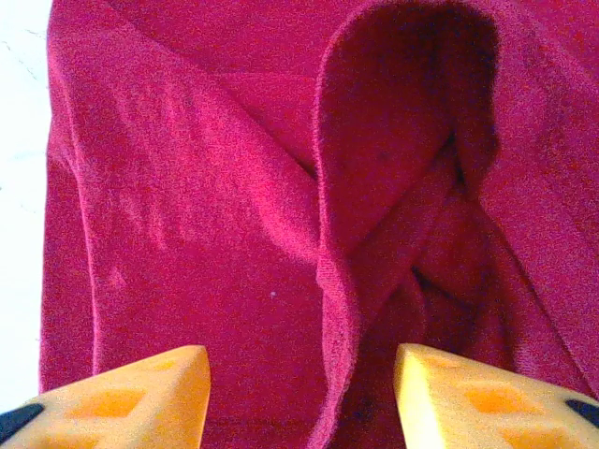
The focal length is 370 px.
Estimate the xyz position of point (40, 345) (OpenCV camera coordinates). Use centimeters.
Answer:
(-12.9, 6.1, 18.5)

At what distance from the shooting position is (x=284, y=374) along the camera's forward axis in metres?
0.146

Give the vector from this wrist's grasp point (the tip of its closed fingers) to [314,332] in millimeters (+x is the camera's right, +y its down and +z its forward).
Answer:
(6, 7, 52)

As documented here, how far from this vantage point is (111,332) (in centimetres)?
16.2

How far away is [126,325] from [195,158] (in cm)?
8.0

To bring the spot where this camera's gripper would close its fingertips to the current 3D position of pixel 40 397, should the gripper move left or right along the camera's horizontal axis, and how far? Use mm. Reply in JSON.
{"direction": "left", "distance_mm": 49}

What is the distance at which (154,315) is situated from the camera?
0.533 feet

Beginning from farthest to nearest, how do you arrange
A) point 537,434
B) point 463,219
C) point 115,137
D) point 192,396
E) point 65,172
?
point 65,172 → point 115,137 → point 463,219 → point 192,396 → point 537,434

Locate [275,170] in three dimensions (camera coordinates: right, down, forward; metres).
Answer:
(-0.008, -0.022, 0.149)

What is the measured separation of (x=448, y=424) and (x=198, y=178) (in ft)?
0.449

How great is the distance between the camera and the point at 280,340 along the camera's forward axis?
0.487 ft

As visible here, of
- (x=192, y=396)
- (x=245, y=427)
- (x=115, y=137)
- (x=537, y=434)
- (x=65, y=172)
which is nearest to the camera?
(x=537, y=434)

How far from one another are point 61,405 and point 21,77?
0.246 metres

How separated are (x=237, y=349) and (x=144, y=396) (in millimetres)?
86

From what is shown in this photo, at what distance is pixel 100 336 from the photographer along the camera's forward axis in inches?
6.37

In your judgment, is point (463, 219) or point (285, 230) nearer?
point (463, 219)

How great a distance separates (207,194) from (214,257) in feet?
0.094

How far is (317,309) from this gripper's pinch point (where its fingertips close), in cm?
5.4

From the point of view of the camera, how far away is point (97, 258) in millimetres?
167

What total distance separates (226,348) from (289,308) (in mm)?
32

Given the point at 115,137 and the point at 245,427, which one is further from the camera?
the point at 115,137

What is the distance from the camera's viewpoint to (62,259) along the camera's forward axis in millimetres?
193

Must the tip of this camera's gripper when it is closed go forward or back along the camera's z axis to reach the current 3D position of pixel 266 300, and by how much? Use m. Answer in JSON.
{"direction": "forward", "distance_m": 0.060}

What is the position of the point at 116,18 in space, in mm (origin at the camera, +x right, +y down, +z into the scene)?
(-96, -112, 196)

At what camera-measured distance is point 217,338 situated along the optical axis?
15.5 centimetres

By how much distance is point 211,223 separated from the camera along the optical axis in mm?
164

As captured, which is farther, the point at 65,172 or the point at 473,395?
the point at 65,172
